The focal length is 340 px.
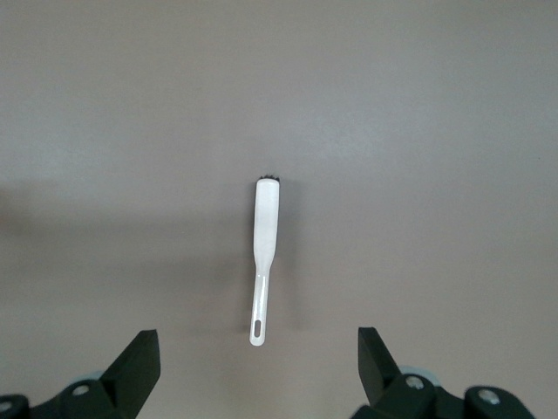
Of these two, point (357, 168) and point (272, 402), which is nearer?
point (357, 168)

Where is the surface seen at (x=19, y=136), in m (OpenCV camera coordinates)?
(-0.474, -0.135, 0.606)

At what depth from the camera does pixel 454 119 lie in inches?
23.08

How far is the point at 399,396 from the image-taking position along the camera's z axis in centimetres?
10.2

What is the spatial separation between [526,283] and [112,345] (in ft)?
2.587

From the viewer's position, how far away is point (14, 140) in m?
0.607

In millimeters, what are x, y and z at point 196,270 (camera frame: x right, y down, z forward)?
(-157, 110, 628)

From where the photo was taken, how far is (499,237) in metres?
0.608

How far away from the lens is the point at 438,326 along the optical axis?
0.629 m

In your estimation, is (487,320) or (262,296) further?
(487,320)

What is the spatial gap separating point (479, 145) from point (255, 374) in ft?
1.940

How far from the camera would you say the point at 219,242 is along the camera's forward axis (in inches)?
24.43

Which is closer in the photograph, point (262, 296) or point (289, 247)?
point (262, 296)

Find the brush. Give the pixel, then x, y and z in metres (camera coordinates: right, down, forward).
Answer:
[266,232], at (-0.025, 0.036, 0.562)

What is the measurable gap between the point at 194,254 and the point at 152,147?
0.209 meters

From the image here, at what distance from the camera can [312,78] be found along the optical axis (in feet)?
1.915

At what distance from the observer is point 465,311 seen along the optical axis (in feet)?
2.048

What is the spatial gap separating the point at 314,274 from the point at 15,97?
626 millimetres
